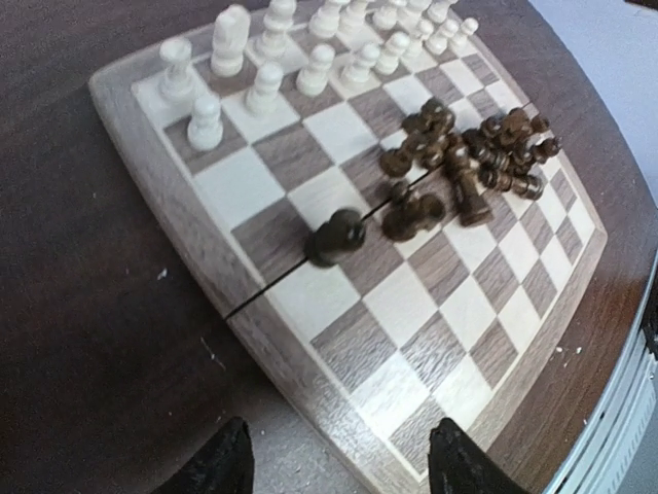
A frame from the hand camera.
Between the surface at (x=175, y=83) and the surface at (x=497, y=309), which is nearer the lens?
The surface at (x=175, y=83), it seems.
What's the z-distance of the surface at (x=535, y=102) from the camera?
Roughly 29.9 centimetres.
Identify whichever of the surface at (x=268, y=178) and the surface at (x=460, y=131) lies farther from the camera.
Probably the surface at (x=460, y=131).
Give me the direct distance from the surface at (x=72, y=91) to the surface at (x=268, y=178).
About 13.9 centimetres apart.
Does the gap between the lens and the surface at (x=72, y=91) exceed 9.6 centimetres? Answer yes or no.
yes
What's the distance between the surface at (x=460, y=131) and the surface at (x=165, y=83)?
Best guess: 17.3 centimetres.
What depth would a depth sensor at the camera report for the surface at (x=165, y=83)?
13.5 centimetres.
Measure the surface at (x=175, y=83) to the surface at (x=497, y=309), straight line.
Estimated: 20.3 centimetres.
